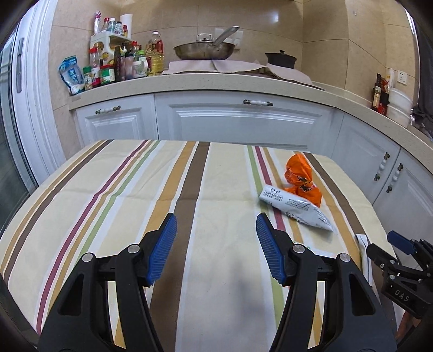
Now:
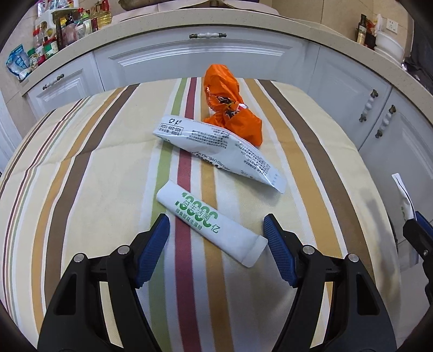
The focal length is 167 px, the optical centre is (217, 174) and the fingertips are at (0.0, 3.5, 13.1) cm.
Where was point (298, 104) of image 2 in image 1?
[333, 175]
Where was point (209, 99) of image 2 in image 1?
[290, 176]
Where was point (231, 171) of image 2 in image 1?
[308, 224]
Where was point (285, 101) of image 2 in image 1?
[325, 173]
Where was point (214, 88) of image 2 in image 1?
[294, 169]
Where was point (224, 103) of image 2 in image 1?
[301, 180]
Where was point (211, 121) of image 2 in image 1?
[290, 191]
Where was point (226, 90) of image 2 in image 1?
[304, 172]
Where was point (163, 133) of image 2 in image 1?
[268, 198]
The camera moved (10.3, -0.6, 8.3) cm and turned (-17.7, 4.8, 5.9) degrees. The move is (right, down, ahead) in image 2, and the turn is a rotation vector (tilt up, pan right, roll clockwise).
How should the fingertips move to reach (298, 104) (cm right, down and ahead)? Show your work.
In image 1: (333, 175)
Lens distortion: too large to triangulate
Estimated depth ≈ 24.8 cm
Right of the camera ≈ 14.1 cm
Down from the camera ≈ -12.3 cm
From the fingertips = (right, down, depth) - fingertips = (14.1, -12.3, 24.8) - (0.0, 3.5, 13.1) = (14.1, -15.8, 11.7) cm
Would closing now pinch that exact spot? no
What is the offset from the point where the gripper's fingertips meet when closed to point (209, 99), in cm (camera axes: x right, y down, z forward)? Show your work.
In image 1: (290, 176)
Lens distortion: too large to triangulate
Estimated depth ≈ 16.7 cm
Right of the camera ≈ -0.8 cm
Down from the camera ≈ -8.1 cm
From the fingertips = (right, down, depth) - fingertips = (-0.8, -8.1, 16.7) - (0.0, 3.5, 13.1) = (-0.8, -11.6, 3.6) cm
Would closing now pinch that exact spot? no
